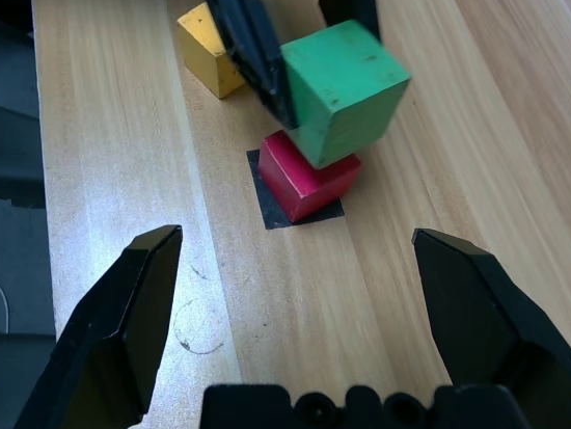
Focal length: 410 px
Seen from the camera, the red block at [305, 175] lies at a depth of 8.3 inches.
Seen from the camera, point [322, 317] lies at a depth of 8.7 inches.
Seen from the camera, point [561, 134] lies at a depth of 11.2 inches.
Seen from the camera, point [83, 386] lies at a depth of 2.7 inches.
Seen from the camera, point [401, 342] lies at a depth of 8.6 inches.
Seen from the camera, point [6, 260] lies at a depth of 37.2 inches.
Measured point to point, the red block at [305, 175] and point [561, 134] are 7.6 inches apart.
